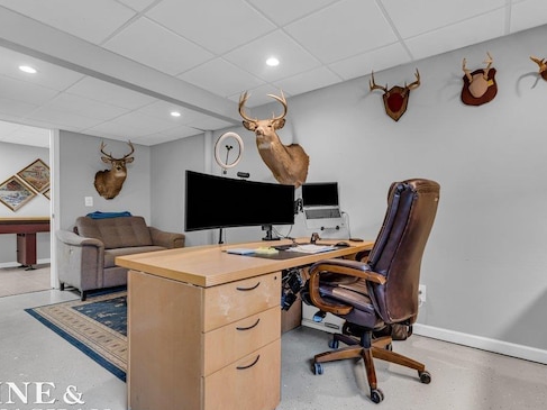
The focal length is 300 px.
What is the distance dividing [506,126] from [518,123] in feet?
0.24

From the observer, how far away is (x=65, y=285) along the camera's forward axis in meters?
4.28

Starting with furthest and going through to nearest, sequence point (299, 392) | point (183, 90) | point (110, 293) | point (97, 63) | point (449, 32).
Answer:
1. point (110, 293)
2. point (183, 90)
3. point (97, 63)
4. point (449, 32)
5. point (299, 392)

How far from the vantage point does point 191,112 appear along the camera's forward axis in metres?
3.61

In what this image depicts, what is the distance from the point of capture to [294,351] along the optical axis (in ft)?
7.49

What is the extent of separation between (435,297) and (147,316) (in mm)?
2164

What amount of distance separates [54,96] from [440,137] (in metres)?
3.70

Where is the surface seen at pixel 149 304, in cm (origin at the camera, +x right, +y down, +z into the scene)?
(-57, 47, 142)

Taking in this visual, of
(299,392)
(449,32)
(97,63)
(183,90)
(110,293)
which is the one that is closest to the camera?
(299,392)

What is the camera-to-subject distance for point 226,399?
49.8 inches

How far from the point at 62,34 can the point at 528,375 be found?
3.97m

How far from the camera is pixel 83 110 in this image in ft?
11.9

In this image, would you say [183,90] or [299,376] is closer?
[299,376]

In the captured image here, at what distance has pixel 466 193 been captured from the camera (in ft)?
7.40

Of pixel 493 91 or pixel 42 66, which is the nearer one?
pixel 493 91

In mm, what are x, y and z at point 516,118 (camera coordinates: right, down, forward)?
(1766, -626, 2074)

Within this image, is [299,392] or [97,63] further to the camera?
[97,63]

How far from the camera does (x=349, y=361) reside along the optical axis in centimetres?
208

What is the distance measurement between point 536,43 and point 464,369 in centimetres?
232

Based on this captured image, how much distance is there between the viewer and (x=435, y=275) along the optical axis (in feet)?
7.82

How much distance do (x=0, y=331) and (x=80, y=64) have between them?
236 cm

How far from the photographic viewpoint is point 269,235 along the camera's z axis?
8.52 ft

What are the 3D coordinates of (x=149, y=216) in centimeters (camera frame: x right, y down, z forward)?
(-217, 21, 548)
